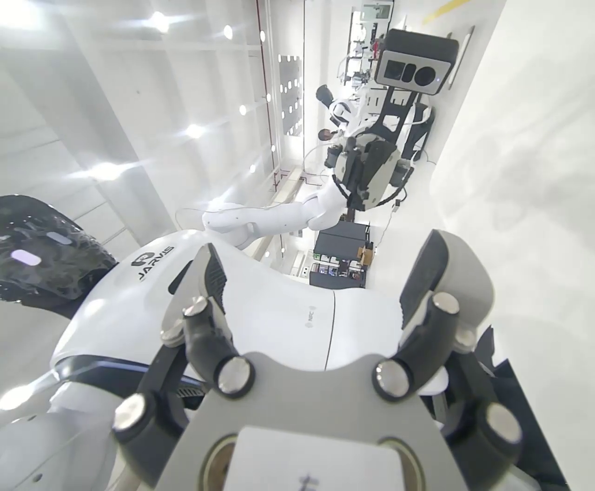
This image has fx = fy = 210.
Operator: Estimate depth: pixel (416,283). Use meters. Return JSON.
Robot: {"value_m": 0.086}
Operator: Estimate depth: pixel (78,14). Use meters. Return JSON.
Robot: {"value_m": 2.787}
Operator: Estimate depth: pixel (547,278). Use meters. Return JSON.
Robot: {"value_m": 0.225}
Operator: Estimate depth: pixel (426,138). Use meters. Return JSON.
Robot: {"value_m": 2.577}
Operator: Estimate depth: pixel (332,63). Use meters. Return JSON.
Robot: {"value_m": 5.709}
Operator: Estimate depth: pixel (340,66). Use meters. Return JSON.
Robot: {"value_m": 5.593}
